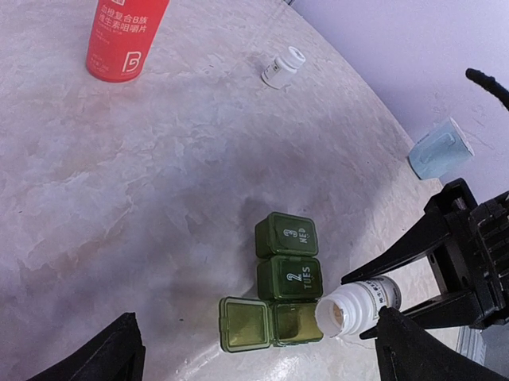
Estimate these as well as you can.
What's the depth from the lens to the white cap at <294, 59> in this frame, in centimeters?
Approximately 29 centimeters.
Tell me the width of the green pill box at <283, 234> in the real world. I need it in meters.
Best guess: 0.03 meters.
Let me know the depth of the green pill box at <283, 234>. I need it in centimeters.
I'd say 18 centimeters.
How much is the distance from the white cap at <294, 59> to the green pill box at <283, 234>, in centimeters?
I'd say 21 centimeters.
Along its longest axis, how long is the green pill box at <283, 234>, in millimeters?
It measures roughly 43 millimeters.
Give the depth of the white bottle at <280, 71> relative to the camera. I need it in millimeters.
Estimated at 300 millimeters.
